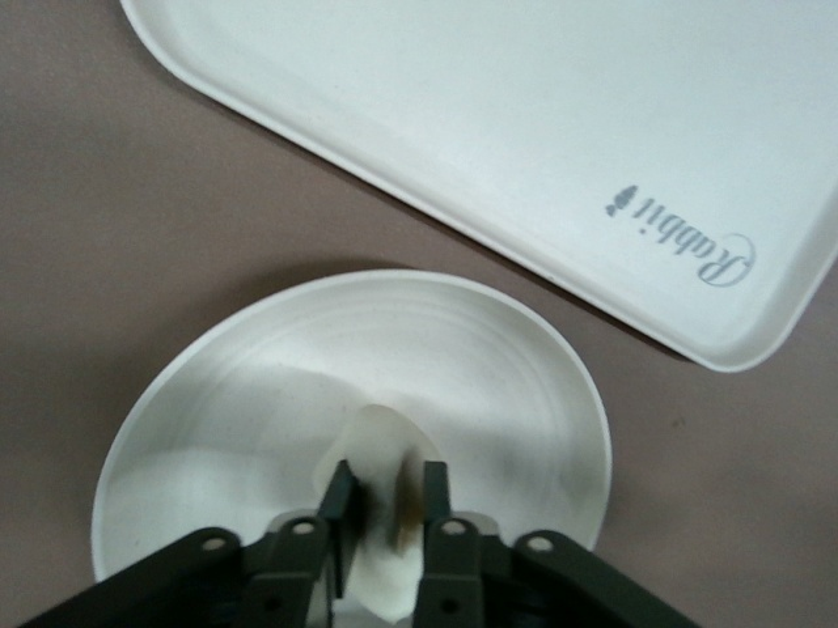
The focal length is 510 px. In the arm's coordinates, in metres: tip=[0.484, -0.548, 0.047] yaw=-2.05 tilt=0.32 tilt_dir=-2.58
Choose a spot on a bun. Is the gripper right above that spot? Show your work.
Bun: pixel (380, 440)
Where the gripper would land: (391, 511)
Gap right in the picture ≈ -0.002 m
Gap up in the picture ≈ 0.024 m
Picture right, in the arm's axes = (cos(yaw), sin(yaw)) = (cos(-2.05), sin(-2.05)) = (-0.461, -0.887)
Picture up, in the arm's axes = (-sin(yaw), cos(yaw)) = (0.887, -0.461)
Move = gap right × picture right + gap up × picture up = -0.002 × (-0.461, -0.887) + 0.024 × (0.887, -0.461) = (0.022, -0.009) m
New position = tip + move = (0.484, -0.548) + (0.022, -0.009) = (0.506, -0.557) m
Length of the move = √(0.022² + (-0.009)²) = 0.024 m
Lined up (within 0.02 m)? 0.024 ≥ 0.02, so no
